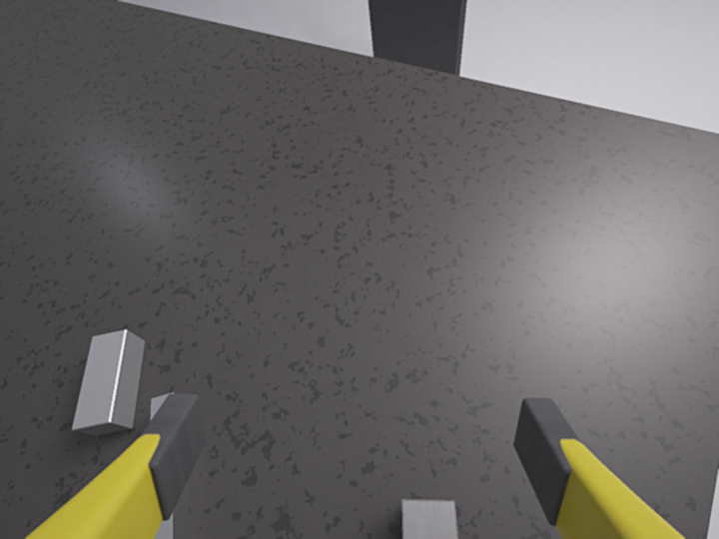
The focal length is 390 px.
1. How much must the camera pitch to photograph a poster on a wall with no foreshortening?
58°.
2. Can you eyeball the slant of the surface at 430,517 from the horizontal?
0°.
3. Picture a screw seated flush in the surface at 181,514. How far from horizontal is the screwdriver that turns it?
0°.
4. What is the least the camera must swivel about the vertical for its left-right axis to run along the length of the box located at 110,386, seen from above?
81°.
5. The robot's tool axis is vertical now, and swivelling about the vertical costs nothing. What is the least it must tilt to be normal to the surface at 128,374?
90°.
